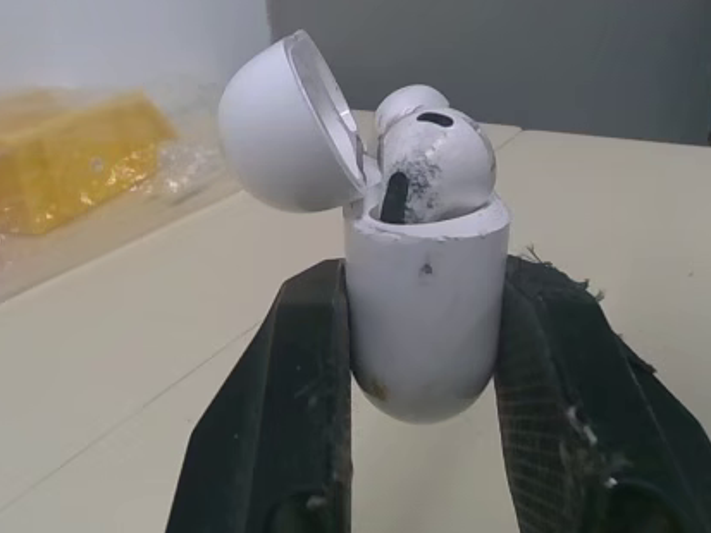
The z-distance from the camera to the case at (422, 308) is 0.076 m.
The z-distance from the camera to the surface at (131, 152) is 0.528 m.
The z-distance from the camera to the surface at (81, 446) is 0.293 m.
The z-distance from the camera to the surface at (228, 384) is 0.071 m.
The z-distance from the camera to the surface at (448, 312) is 0.077 m.
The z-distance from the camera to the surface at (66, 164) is 0.485 m.
